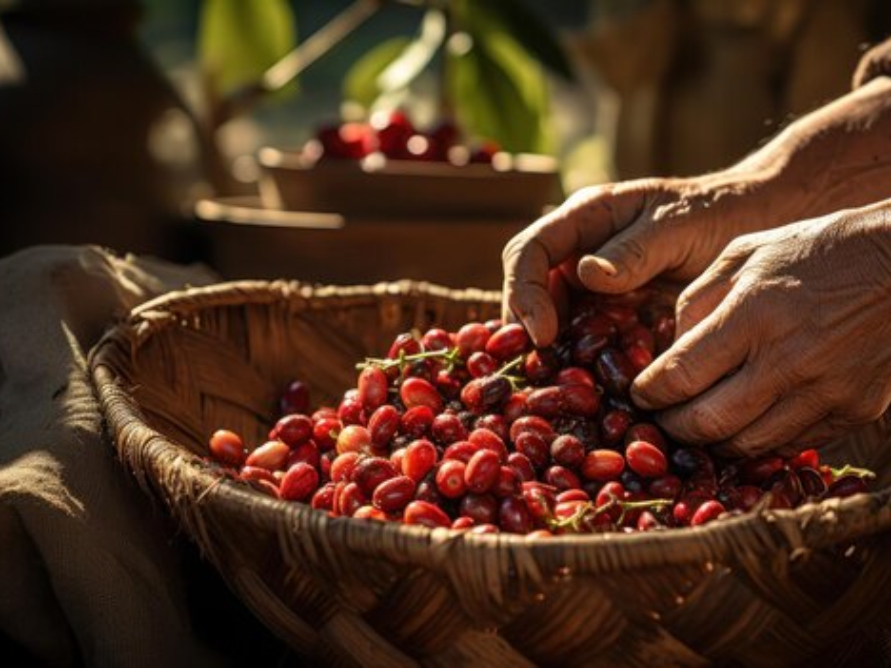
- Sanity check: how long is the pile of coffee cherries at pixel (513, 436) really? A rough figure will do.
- Approx. 11 inches
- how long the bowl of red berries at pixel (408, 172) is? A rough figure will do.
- Approx. 8 inches
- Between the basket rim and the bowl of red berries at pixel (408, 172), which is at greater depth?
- The bowl of red berries
